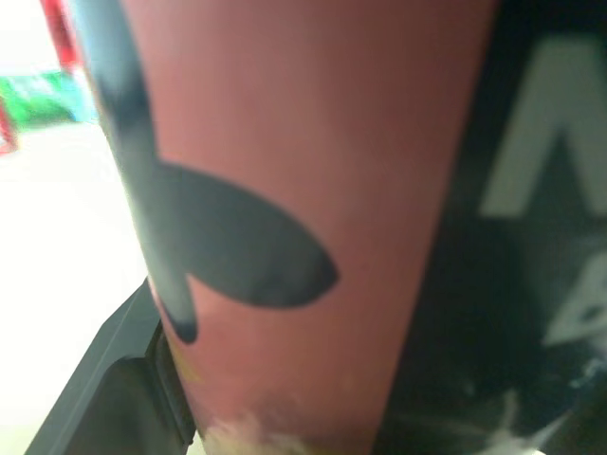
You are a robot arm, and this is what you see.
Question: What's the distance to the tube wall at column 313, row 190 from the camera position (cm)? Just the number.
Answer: 4.2

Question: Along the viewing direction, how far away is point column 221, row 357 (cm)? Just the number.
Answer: 6.1

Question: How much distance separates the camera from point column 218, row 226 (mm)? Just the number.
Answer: 48

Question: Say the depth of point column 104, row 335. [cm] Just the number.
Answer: 6.3

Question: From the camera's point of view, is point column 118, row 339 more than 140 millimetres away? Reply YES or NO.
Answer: NO

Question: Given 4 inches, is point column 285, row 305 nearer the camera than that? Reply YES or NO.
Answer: YES

